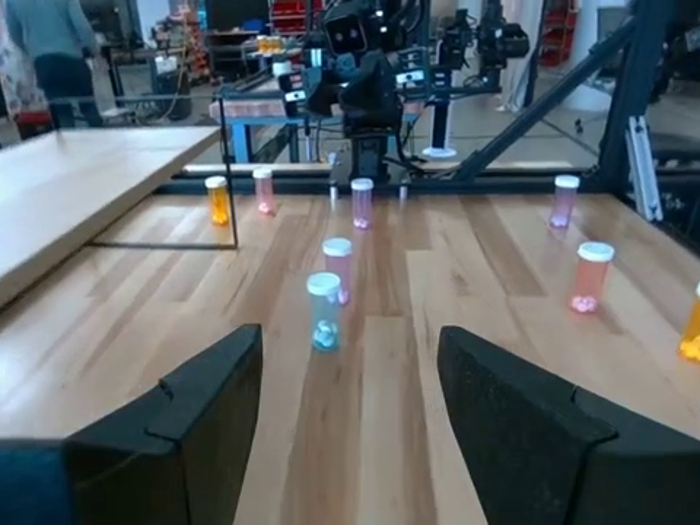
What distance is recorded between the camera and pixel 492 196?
73.5 centimetres

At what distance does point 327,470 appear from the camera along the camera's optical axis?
289 millimetres

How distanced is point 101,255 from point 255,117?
126.8 centimetres

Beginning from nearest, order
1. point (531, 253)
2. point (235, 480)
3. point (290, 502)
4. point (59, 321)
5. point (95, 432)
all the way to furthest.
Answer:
point (95, 432), point (235, 480), point (290, 502), point (59, 321), point (531, 253)

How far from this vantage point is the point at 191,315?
444mm

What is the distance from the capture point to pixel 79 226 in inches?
10.24

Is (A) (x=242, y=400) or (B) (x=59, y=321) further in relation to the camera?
(B) (x=59, y=321)

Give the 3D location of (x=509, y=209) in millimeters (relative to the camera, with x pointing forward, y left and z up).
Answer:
(682, -223, 75)

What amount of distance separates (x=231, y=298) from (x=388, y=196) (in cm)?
35.4

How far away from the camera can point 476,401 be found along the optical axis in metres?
0.09

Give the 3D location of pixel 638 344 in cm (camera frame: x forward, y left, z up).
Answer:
(40.2, -23.6, -6.8)

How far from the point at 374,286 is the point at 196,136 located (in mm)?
236

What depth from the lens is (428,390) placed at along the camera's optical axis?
0.35 metres

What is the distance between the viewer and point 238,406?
7.9 centimetres

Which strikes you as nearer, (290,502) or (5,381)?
(290,502)

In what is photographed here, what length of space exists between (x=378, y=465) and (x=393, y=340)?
131 mm

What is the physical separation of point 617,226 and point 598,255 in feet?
0.80

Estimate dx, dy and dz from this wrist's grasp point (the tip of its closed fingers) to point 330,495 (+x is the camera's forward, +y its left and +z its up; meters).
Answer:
(0.164, 0.014, -0.116)

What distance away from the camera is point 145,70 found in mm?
4504

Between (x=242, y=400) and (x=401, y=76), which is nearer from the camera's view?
(x=242, y=400)

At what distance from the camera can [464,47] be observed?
0.56 m

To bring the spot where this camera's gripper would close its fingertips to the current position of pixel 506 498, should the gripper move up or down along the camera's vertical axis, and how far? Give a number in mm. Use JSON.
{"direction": "down", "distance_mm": 19}

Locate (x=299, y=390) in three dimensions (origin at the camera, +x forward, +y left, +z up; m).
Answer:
(0.354, 0.039, -0.096)

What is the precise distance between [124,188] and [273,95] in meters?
1.55

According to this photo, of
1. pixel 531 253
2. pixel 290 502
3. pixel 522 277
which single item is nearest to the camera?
pixel 290 502

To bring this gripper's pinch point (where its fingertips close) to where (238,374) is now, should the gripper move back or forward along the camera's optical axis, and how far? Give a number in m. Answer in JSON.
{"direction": "back", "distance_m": 0.031}

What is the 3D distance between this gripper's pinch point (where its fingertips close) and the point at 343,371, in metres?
0.27
